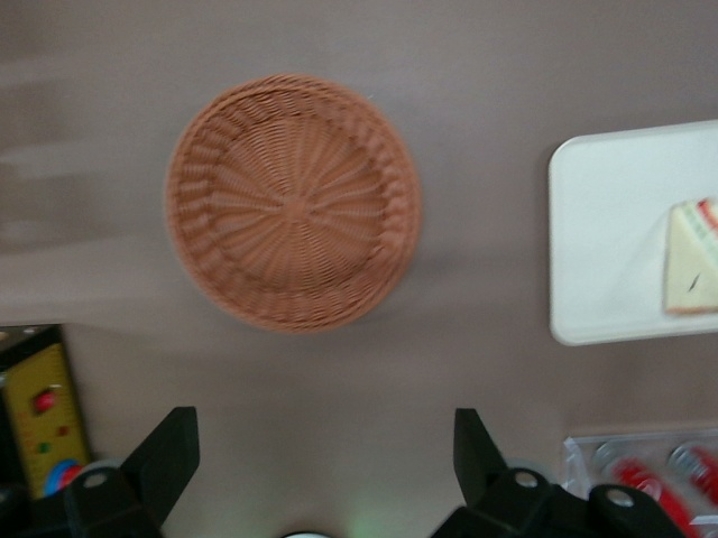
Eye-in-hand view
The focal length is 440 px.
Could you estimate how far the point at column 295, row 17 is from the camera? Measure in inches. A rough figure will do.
Around 20 inches
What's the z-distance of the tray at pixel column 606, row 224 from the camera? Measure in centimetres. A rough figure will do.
Around 55 centimetres
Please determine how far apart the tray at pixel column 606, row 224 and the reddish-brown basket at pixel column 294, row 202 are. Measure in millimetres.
Around 394 millimetres
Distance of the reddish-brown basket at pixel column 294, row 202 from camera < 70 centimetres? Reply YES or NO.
YES
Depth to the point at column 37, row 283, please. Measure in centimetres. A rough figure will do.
Around 58 centimetres
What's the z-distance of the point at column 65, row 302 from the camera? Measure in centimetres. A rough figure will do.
Around 59 centimetres
